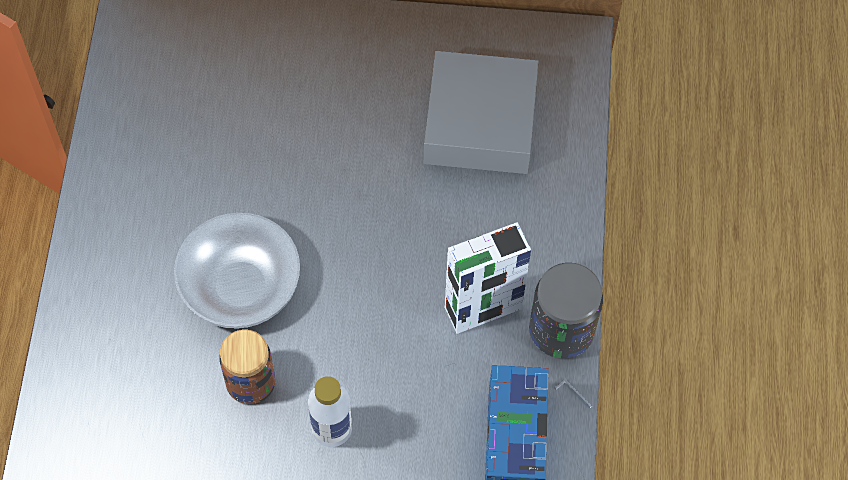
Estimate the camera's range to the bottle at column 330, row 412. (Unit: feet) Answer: Around 6 ft.
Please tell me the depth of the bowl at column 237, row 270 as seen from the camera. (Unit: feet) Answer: It's about 7 ft away.
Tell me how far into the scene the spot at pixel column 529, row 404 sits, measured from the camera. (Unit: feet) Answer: Around 6 ft.
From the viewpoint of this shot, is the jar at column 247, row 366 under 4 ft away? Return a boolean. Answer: False
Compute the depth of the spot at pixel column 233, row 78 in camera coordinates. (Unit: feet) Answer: Depth: 7 ft.
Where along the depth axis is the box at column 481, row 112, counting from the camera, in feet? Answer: It's roughly 7 ft from the lens.
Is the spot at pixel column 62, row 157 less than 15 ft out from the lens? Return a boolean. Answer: True
